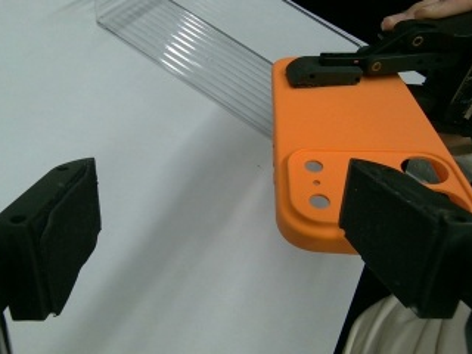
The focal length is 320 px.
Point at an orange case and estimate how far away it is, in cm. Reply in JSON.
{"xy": [362, 121], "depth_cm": 15.7}
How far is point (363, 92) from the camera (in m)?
0.177
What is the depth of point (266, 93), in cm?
34.7
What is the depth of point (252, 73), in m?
0.359
